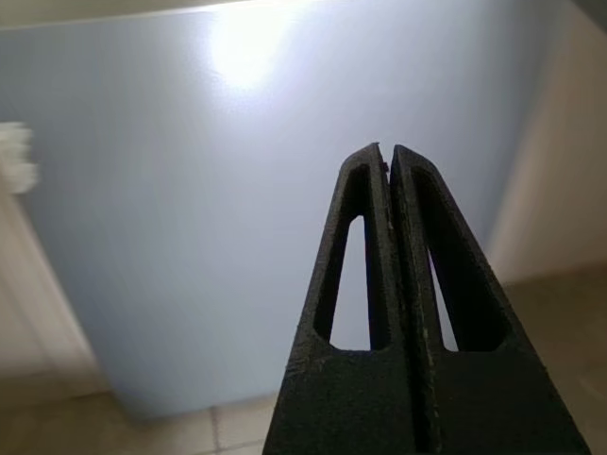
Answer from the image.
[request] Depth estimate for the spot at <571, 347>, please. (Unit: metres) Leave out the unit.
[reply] 1.159
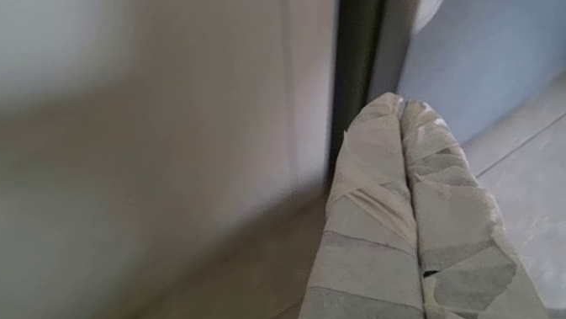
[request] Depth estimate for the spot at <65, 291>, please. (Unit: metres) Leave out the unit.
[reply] 0.790
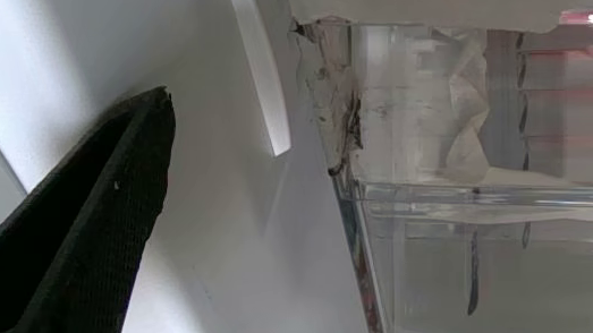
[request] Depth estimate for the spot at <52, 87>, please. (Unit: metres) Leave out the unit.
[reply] 0.122
